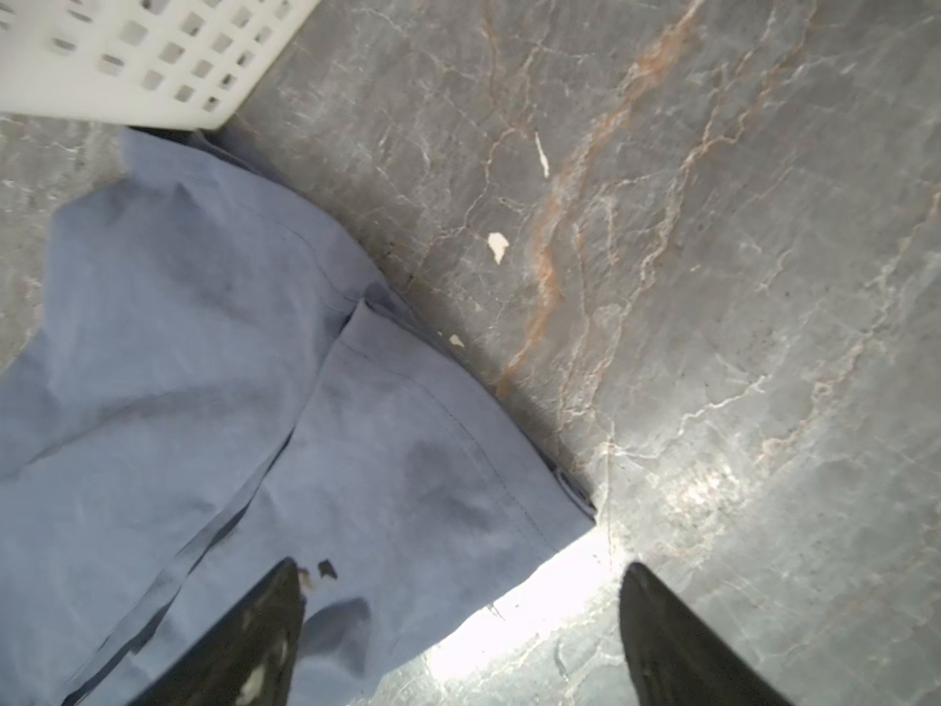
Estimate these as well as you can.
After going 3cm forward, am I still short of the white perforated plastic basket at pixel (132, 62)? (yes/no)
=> Yes.
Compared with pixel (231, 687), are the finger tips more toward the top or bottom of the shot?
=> Top.
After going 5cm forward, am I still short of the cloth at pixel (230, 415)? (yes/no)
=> Yes.
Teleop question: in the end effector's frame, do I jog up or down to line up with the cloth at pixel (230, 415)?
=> Down.
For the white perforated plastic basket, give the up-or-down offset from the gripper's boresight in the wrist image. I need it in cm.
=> Up: 10.6cm.
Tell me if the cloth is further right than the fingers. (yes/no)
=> No.
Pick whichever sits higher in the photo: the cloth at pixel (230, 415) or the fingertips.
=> The cloth at pixel (230, 415).
